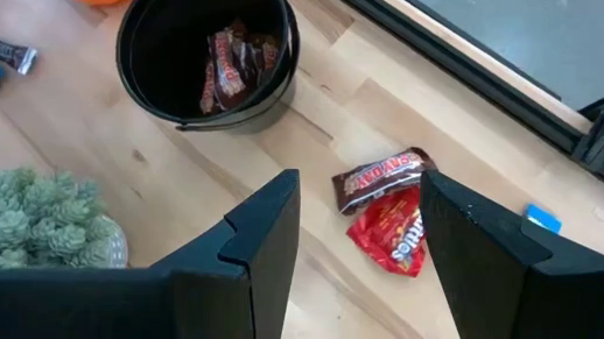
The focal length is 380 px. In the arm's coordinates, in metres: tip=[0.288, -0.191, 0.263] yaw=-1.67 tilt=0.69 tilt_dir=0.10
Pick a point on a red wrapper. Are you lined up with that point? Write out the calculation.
Red wrapper: at (386, 232)
Where the gripper would land if lowered vertically: (389, 231)
Offset right in the picture ~ -0.003 m
Offset up in the picture ~ -0.001 m
Picture right, in the arm's axes = (cos(yaw), sin(yaw)) = (cos(-1.67), sin(-1.67)) = (-0.099, -0.995)
Picture up, in the arm's axes = (-sin(yaw), cos(yaw)) = (0.995, -0.099)
Move = offset right * picture right + offset up * picture up = -0.003 * (-0.099, -0.995) + (-0.001) * (0.995, -0.099) = (-0.001, 0.003) m
New position = tip + move = (0.288, -0.191) + (-0.001, 0.003) = (0.287, -0.188) m
Length of the move = sqrt((-0.001)**2 + 0.003**2) = 0.003 m
Lined up (within 0.02 m)? 0.003 < 0.02, so yes
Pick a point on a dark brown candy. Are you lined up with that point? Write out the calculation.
Dark brown candy: at (388, 175)
Where the gripper would land if lowered vertically: (389, 231)
Offset right in the picture ~ 0.001 m
Offset up in the picture ~ 0.049 m
Picture right, in the arm's axes = (cos(yaw), sin(yaw)) = (cos(-1.67), sin(-1.67)) = (-0.099, -0.995)
Picture up, in the arm's axes = (-sin(yaw), cos(yaw)) = (0.995, -0.099)
Move = offset right * picture right + offset up * picture up = 0.001 * (-0.099, -0.995) + 0.049 * (0.995, -0.099) = (0.049, -0.006) m
New position = tip + move = (0.288, -0.191) + (0.049, -0.006) = (0.337, -0.197) m
Length of the move = sqrt(0.049**2 + (-0.006)**2) = 0.049 m
Lined up (within 0.02 m)? 0.049 >= 0.02, so no
